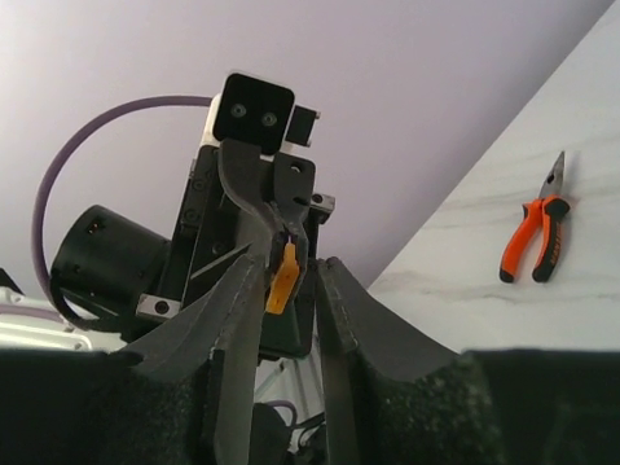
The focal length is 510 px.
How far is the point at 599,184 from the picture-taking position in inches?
19.62

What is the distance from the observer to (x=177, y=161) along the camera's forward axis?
70.4 cm

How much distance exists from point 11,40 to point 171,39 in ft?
0.673

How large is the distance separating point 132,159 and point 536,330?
1.771ft

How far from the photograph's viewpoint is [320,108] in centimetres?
71.5

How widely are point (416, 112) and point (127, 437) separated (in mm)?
737

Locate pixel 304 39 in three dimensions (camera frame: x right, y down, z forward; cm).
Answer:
(-0.7, -26.4, 68.3)

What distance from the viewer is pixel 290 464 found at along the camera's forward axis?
496mm

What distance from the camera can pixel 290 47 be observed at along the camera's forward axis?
2.244 feet

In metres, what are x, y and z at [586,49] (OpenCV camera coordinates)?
(0.371, -0.245, 0.671)

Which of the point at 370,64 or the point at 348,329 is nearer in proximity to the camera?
the point at 348,329

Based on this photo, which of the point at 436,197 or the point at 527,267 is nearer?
the point at 527,267

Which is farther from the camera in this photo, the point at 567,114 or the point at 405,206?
the point at 405,206

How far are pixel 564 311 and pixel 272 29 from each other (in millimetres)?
493

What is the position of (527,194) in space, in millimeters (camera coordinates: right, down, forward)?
(249, -43, 585)

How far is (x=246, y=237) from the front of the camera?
20.3 cm

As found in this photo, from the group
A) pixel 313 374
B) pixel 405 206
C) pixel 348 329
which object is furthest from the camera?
pixel 405 206

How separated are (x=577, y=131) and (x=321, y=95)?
327 millimetres

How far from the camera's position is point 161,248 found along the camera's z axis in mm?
309

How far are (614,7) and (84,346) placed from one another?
75.9 cm

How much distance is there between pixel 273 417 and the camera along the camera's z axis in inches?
20.17

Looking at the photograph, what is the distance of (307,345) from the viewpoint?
0.230 m

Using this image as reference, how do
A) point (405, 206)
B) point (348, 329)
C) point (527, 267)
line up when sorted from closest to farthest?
1. point (348, 329)
2. point (527, 267)
3. point (405, 206)
